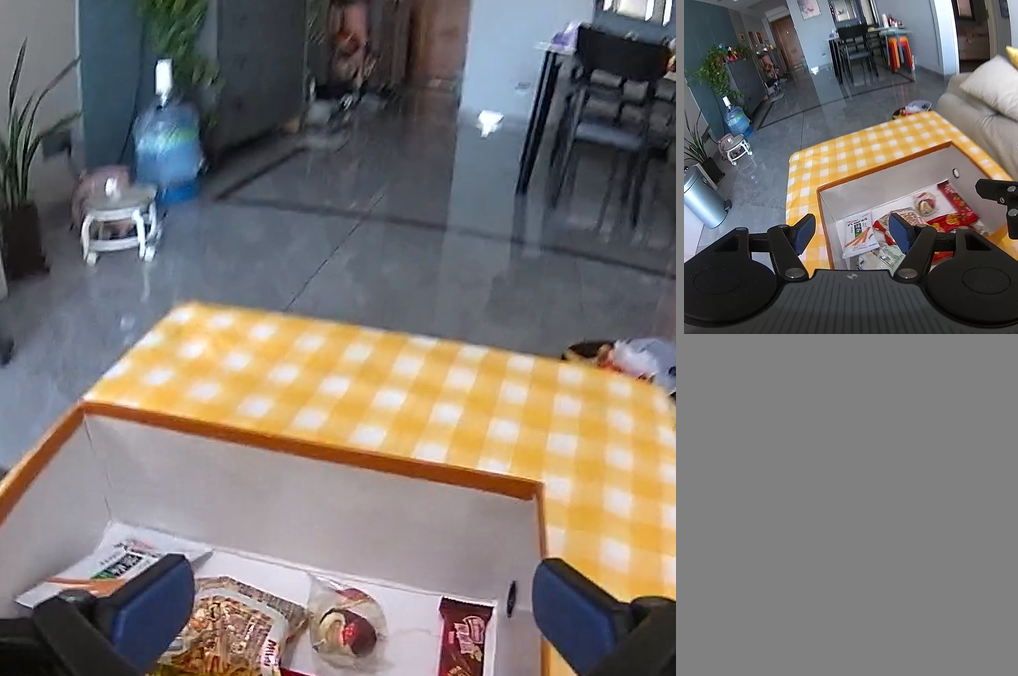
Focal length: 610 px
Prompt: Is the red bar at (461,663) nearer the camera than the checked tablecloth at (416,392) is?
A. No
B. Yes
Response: B

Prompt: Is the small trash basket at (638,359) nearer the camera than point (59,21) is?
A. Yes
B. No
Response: A

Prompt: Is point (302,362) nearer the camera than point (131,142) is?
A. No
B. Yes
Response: B

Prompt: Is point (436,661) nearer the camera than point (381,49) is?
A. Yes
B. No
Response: A

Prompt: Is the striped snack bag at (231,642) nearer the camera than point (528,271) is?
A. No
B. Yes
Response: B

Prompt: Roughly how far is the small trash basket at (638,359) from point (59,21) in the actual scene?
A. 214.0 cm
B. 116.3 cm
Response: A

